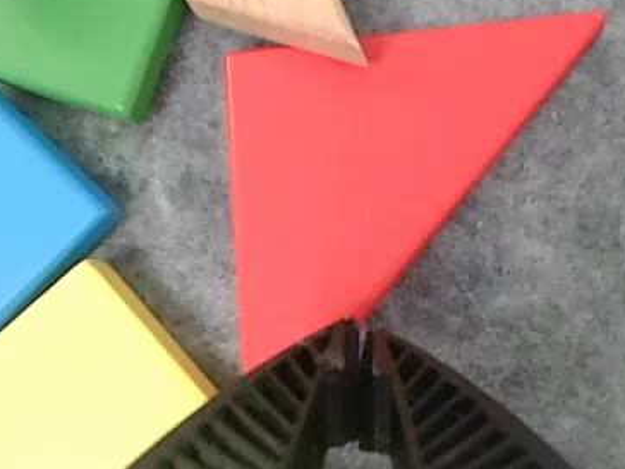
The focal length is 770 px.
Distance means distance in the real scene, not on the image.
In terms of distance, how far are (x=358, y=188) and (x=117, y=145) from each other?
0.046 metres

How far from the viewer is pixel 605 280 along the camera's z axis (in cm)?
13.1

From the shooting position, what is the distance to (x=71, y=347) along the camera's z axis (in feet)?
0.445

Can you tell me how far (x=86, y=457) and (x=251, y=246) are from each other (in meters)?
0.043

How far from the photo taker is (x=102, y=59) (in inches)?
5.53

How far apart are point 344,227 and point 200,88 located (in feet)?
0.127

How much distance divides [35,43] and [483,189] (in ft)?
0.271

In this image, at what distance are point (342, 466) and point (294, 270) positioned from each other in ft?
0.115

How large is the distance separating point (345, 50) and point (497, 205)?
0.125 feet

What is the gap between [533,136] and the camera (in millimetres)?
136

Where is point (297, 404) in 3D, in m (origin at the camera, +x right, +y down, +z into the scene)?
(-0.002, 0.023, 0.108)

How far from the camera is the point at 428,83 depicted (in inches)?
5.26

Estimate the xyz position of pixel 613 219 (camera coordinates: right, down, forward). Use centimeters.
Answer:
(5.3, -0.3, 13.2)

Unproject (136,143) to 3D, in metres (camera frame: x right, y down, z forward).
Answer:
(-0.032, -0.017, 0.147)

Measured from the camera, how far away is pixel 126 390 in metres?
0.133

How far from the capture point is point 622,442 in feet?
0.419

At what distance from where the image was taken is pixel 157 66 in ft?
0.473

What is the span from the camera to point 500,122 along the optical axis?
0.428 ft
